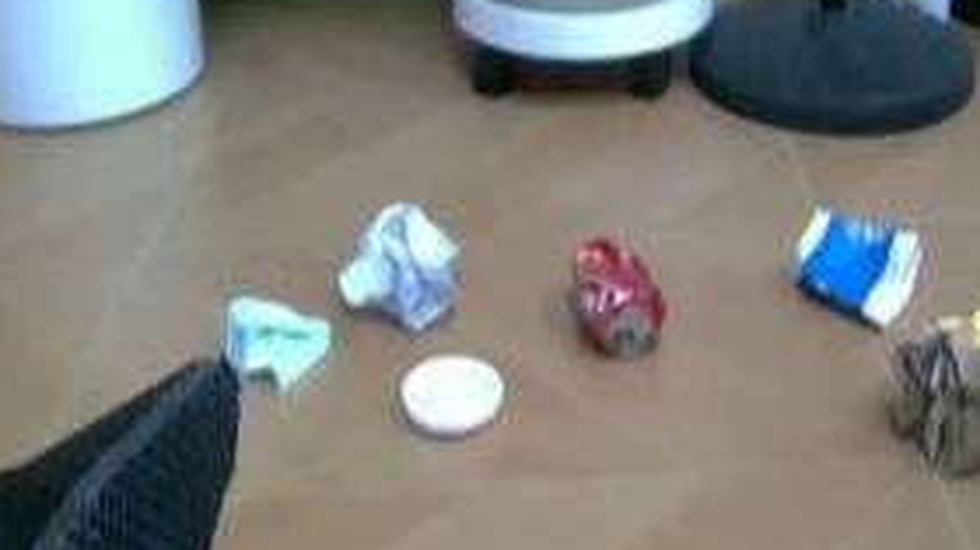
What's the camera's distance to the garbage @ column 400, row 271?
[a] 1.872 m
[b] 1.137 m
b
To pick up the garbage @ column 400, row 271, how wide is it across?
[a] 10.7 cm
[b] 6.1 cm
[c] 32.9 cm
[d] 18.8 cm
a
